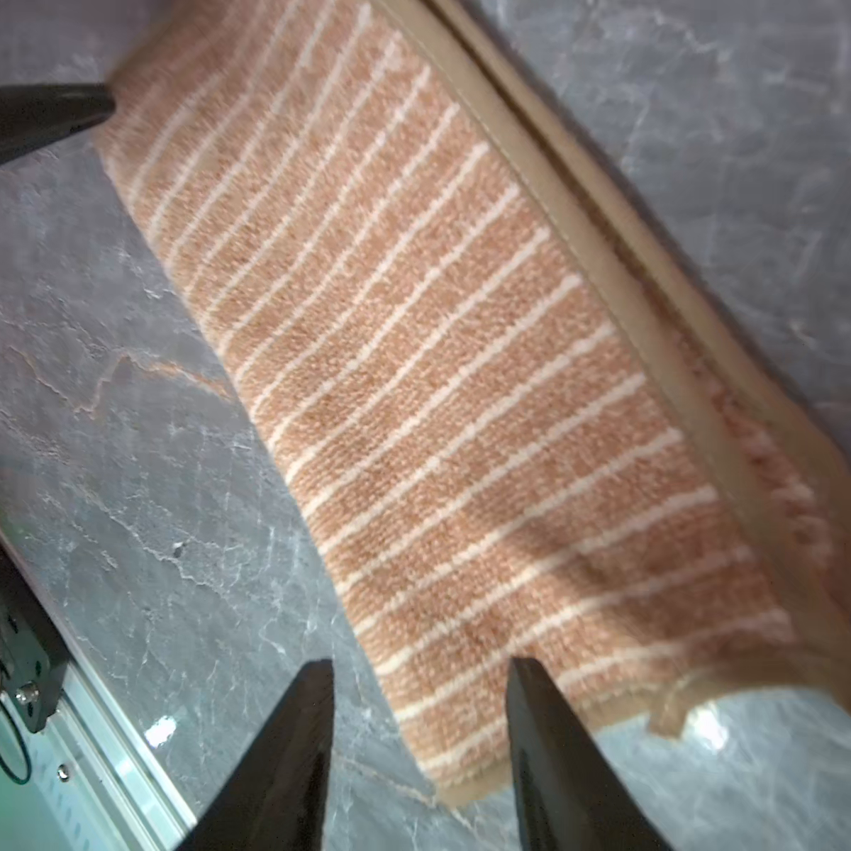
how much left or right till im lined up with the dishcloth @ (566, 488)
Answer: right: 39 millimetres
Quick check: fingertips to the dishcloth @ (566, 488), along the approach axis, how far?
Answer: 43 millimetres
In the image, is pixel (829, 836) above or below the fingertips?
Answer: below
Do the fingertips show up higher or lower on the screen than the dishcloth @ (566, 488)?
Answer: lower
